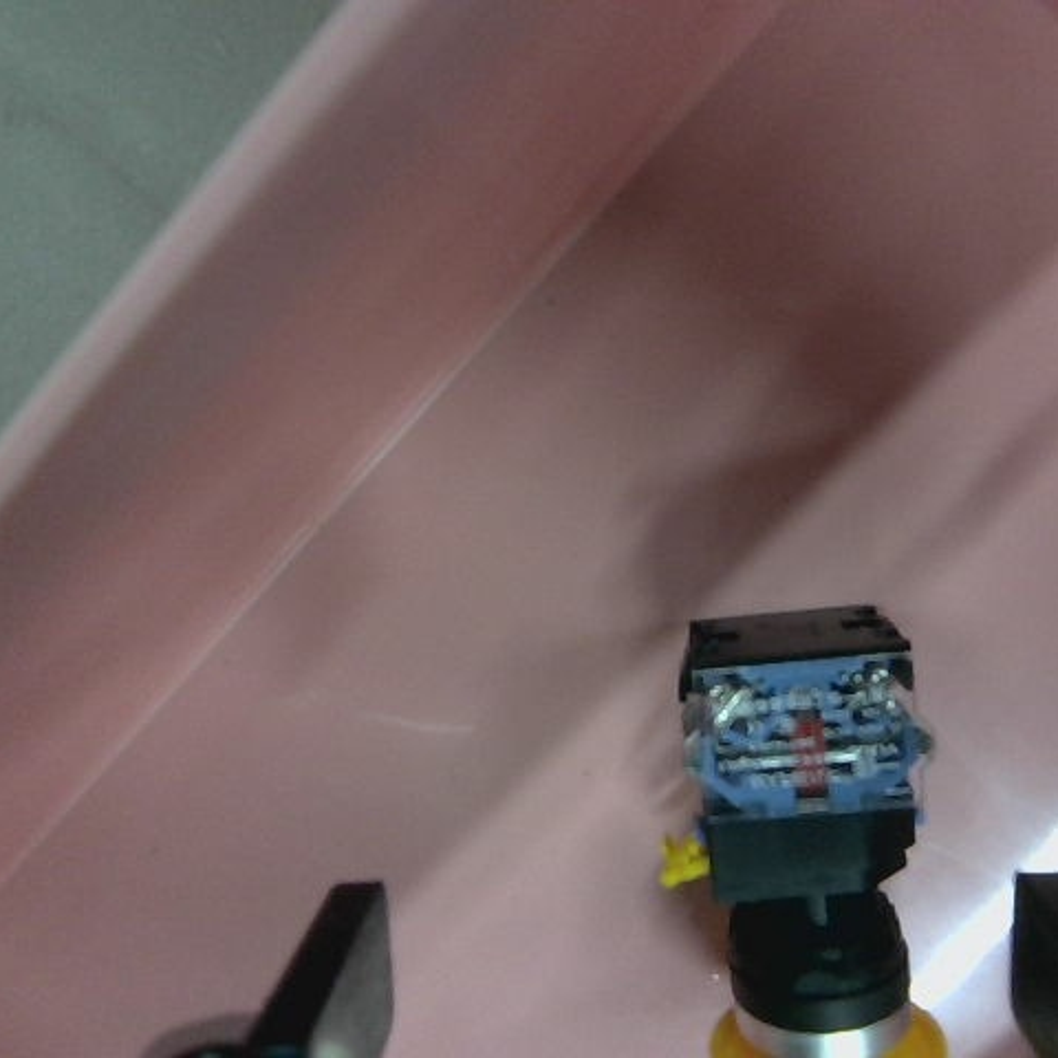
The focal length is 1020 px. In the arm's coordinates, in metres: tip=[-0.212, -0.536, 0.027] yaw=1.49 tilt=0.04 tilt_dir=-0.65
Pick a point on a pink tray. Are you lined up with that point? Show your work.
Pink tray: at (351, 331)
Where the gripper would land: (690, 877)
Error right in the image ≈ -0.039 m
Error up in the image ≈ 0.087 m
Image right, in the arm's axes = (cos(yaw), sin(yaw)) = (cos(1.49), sin(1.49)) = (0.081, 0.997)
Image up, in the arm's axes = (-sin(yaw), cos(yaw)) = (-0.997, 0.081)
Move = error right * image right + error up * image up = -0.039 * (0.081, 0.997) + 0.087 * (-0.997, 0.081) = (-0.090, -0.032) m
New position = tip + move = (-0.212, -0.536) + (-0.090, -0.032) = (-0.302, -0.568) m
Distance to move = sqrt((-0.090)^2 + (-0.032)^2) = 0.096 m
Lined up (within 0.02 m)? 0.096 >= 0.02, so no
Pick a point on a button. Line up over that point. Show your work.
Button: at (801, 827)
Where the gripper would land: (690, 877)
Error right in the image ≈ 0.016 m
Error up in the image ≈ 0.014 m
Image right, in the arm's axes = (cos(yaw), sin(yaw)) = (cos(1.49), sin(1.49)) = (0.081, 0.997)
Image up, in the arm's axes = (-sin(yaw), cos(yaw)) = (-0.997, 0.081)
Move = error right * image right + error up * image up = 0.016 * (0.081, 0.997) + 0.014 * (-0.997, 0.081) = (-0.013, 0.017) m
New position = tip + move = (-0.212, -0.536) + (-0.013, 0.017) = (-0.225, -0.519) m
Distance to move = sqrt((-0.013)^2 + 0.017^2) = 0.021 m
Already lined up (within 0.02 m)? 0.021 >= 0.02, so no
